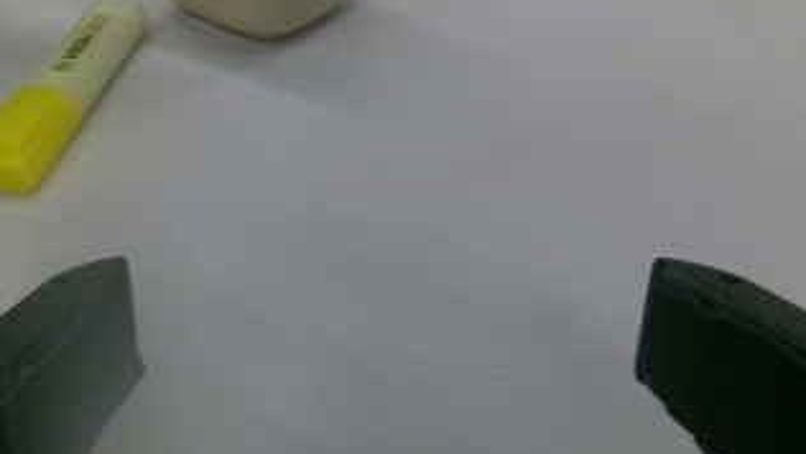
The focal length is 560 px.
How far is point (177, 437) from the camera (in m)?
0.126
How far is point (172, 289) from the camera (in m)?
0.155
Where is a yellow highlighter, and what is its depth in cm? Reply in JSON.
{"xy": [8, 159], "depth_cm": 17.1}
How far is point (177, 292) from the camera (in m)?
0.154
